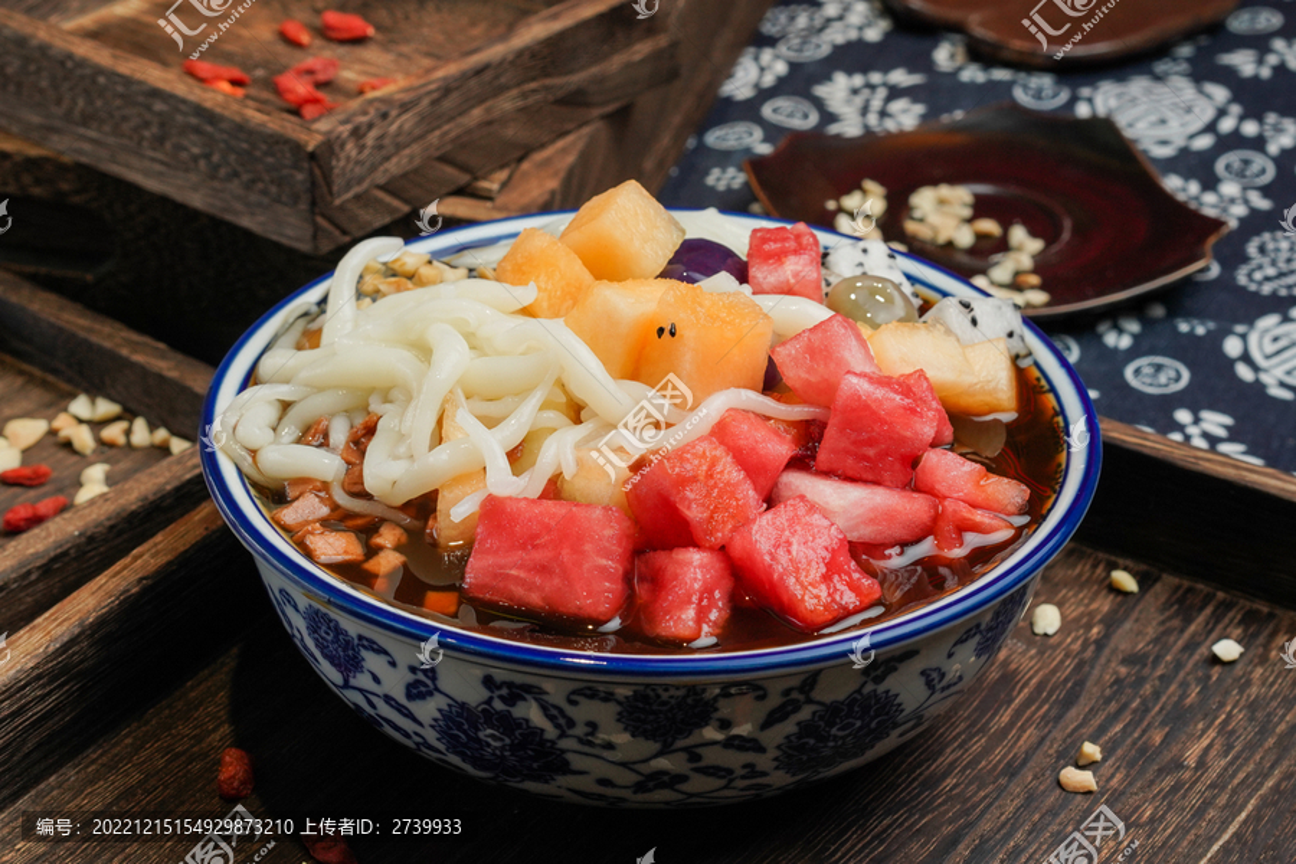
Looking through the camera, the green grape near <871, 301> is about 34.7 cm away.
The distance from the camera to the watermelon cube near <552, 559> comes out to 28.7 cm.
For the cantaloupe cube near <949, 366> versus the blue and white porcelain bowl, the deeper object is the cantaloupe cube.
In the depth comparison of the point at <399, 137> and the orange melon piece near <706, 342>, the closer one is the orange melon piece near <706, 342>.
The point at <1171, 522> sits 37.4 cm from the camera.
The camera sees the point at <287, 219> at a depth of 43.6 cm.
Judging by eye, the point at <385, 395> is 33.0 cm from the camera.
